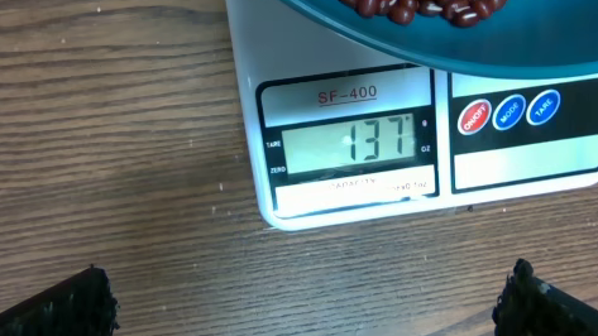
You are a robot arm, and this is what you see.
the spot at pixel column 116, row 12 depth from viewpoint:
166 millimetres
Euclidean the spot at pixel column 181, row 156–the spot at pixel column 393, row 47:
126 millimetres
the spot at pixel column 177, row 81 depth value:
172 millimetres
camera depth of the spot at pixel column 393, row 47:
72 millimetres
